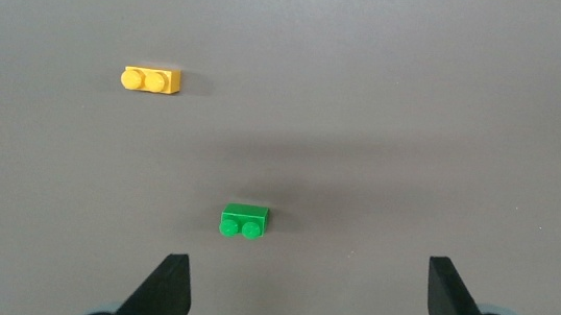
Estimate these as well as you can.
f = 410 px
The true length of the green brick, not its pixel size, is 6 centimeters.
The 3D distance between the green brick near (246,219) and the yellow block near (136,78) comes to 25 centimeters.
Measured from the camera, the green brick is 59 centimeters away.
